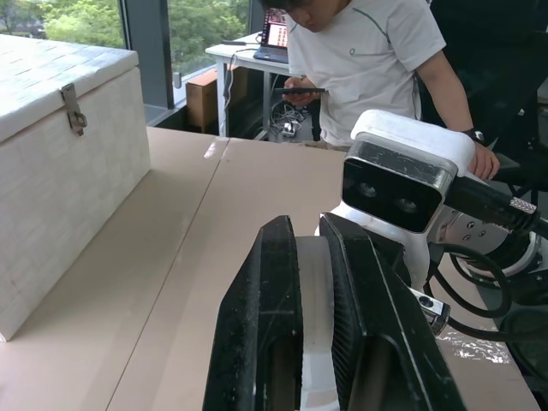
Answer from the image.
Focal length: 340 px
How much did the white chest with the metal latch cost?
Can't tell from the photo.
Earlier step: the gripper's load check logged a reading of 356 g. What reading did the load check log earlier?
The load check logged 356 g.
Could you estimate how far the spot at pixel (x=138, y=181) is from the camera in mm? Format: JSON
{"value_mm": 525}
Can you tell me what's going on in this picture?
A robot gripper and a white robotic arm with a camera-like module are over a tan tabletop with a white box on it, while someone in a white shirt looks down at a dark handheld device near the windows.
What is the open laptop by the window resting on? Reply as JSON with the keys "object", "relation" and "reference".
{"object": "laptop", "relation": "on", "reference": "white desk"}
